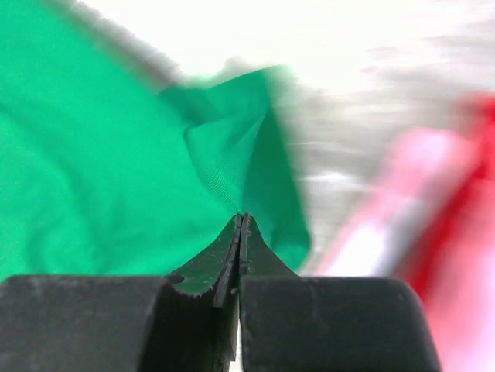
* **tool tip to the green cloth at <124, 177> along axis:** 8 centimetres
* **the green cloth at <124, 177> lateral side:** left
